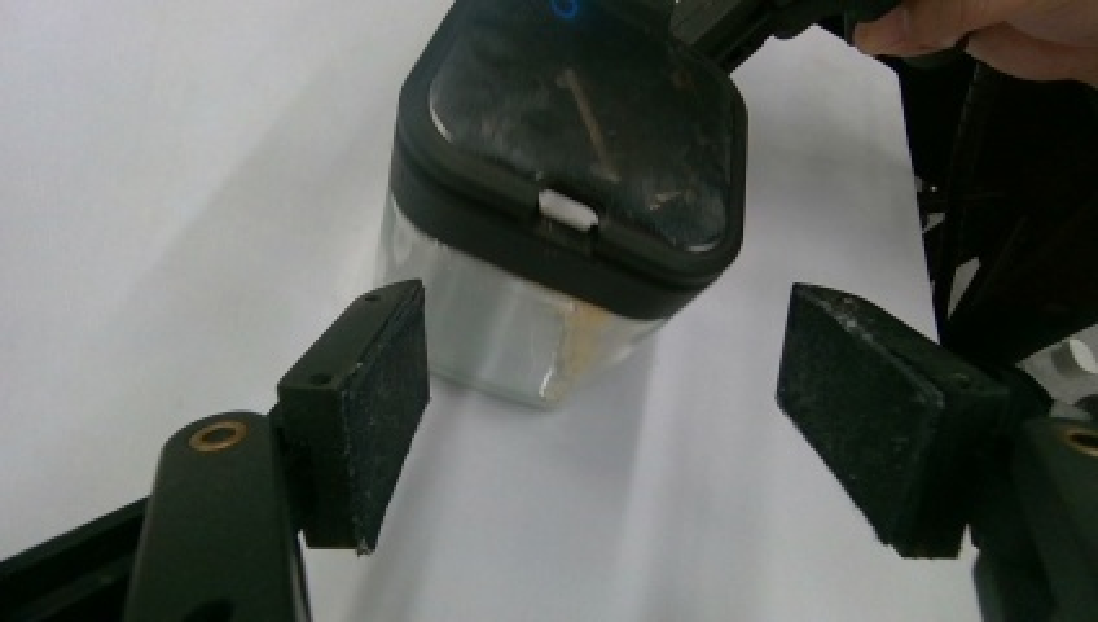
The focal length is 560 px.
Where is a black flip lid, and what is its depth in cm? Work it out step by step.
Location: (563, 102)
Edge pixels: (410, 76), (742, 204)
Size in the image = sqrt((742 - 410)**2 + (204 - 76)**2) = 356 px
True size ~ 7.3 cm
Distance = focal length * true size / size in the image = 560 * 7.3 / 356 = 11.5 cm
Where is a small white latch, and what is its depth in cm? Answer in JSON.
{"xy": [558, 206], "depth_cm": 10.6}
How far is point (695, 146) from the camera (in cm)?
12.4
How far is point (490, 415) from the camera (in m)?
0.171
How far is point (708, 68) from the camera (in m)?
0.140
